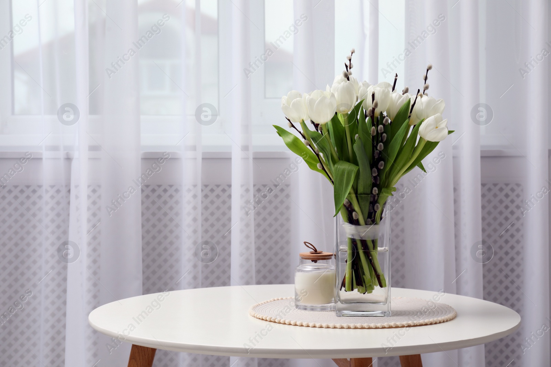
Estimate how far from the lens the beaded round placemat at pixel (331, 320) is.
I'd say 4.1 ft.
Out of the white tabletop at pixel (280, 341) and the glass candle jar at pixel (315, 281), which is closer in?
The white tabletop is closest.
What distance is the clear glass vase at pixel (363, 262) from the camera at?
Close to 4.2 ft.
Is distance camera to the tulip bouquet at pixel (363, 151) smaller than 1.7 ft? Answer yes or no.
No.
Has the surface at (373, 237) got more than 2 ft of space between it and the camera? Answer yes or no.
Yes.
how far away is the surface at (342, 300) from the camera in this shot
Somewhere near 4.2 ft.
